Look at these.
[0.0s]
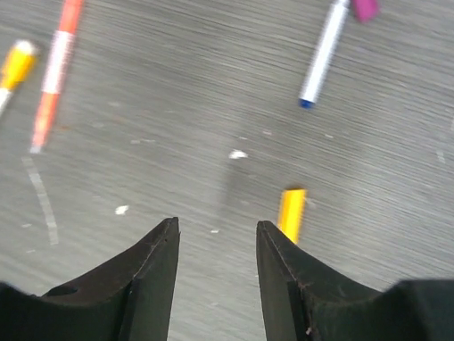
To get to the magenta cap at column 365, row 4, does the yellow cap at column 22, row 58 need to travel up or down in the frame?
up
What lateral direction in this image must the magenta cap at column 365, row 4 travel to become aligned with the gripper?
left
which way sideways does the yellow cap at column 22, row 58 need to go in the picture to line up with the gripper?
right
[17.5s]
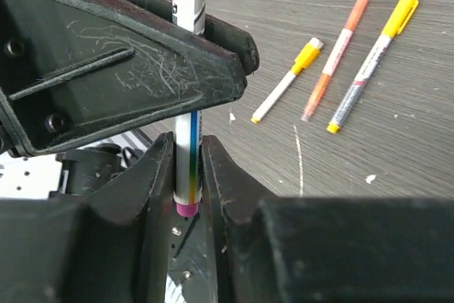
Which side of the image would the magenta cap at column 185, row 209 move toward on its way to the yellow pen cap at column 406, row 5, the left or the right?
right
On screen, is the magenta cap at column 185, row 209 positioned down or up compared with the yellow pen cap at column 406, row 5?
down
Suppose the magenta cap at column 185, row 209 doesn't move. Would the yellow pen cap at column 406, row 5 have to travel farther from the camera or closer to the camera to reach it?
closer
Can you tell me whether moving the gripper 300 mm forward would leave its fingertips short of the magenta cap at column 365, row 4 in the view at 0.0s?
no
